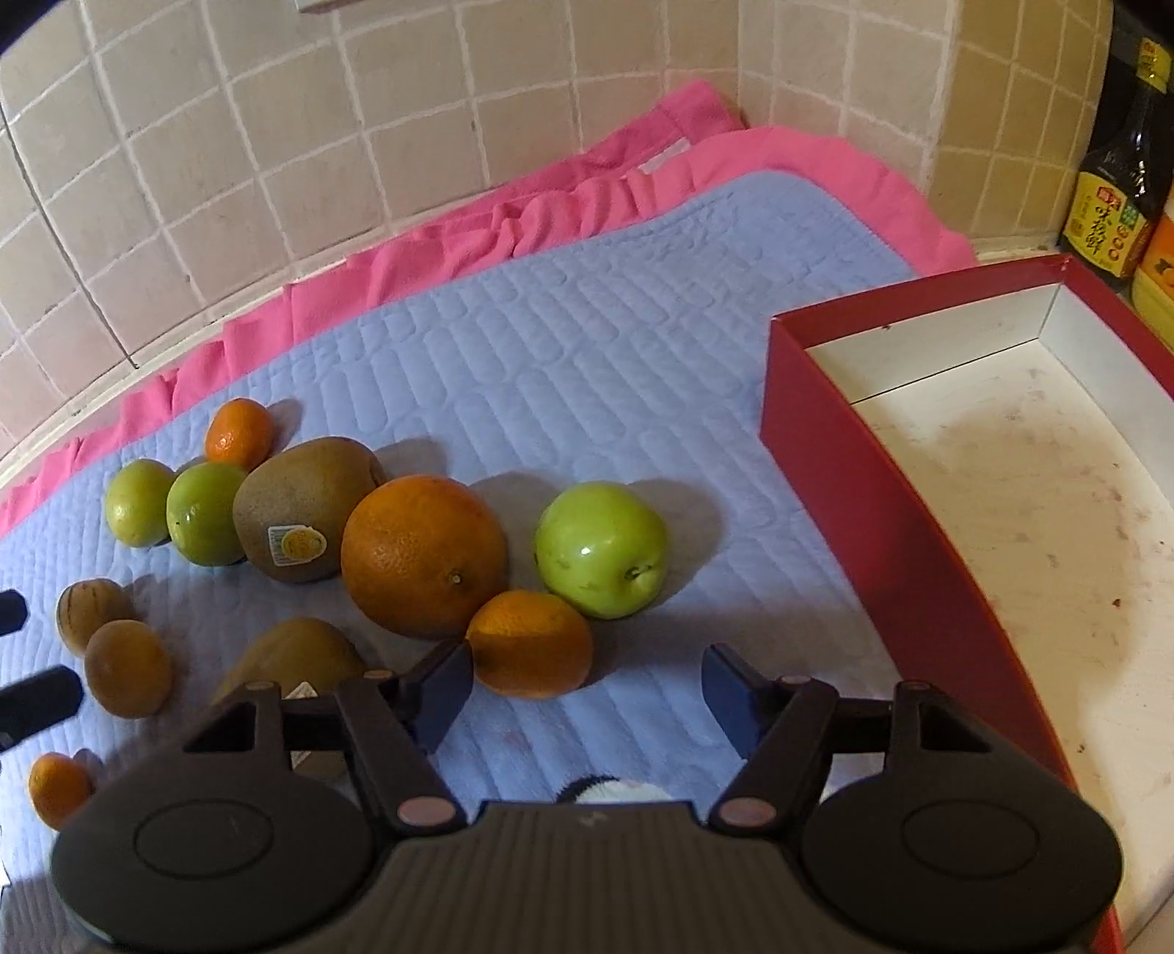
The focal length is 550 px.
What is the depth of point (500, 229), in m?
0.33
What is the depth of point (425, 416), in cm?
27.2
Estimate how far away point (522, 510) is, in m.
0.24
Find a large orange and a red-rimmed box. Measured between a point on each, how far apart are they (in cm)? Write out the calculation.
Large orange: at (425, 561), depth ≈ 18.4 cm
Red-rimmed box: at (972, 432), depth ≈ 22.9 cm
Difference across the image ≈ 25.9 cm
Depth difference = 22.9 - 18.4 = 4.5 cm
Total distance = √(difference across the image² + depth difference²) = √(25.9² + 4.5²) = 26.3 cm
